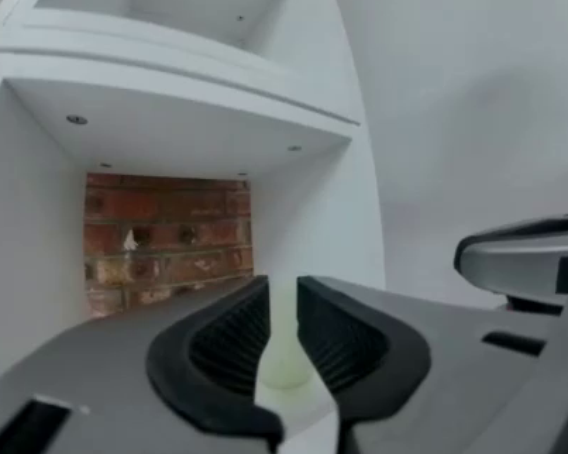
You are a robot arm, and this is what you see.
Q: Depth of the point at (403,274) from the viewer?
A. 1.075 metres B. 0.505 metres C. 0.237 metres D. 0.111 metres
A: B
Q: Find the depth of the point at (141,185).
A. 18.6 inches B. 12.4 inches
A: B
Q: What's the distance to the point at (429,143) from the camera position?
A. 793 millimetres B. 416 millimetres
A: B
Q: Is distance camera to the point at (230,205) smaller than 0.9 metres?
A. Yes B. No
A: A
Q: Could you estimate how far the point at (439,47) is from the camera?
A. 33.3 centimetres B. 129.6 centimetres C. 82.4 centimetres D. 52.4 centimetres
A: A
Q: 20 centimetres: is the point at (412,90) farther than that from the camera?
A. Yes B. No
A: A
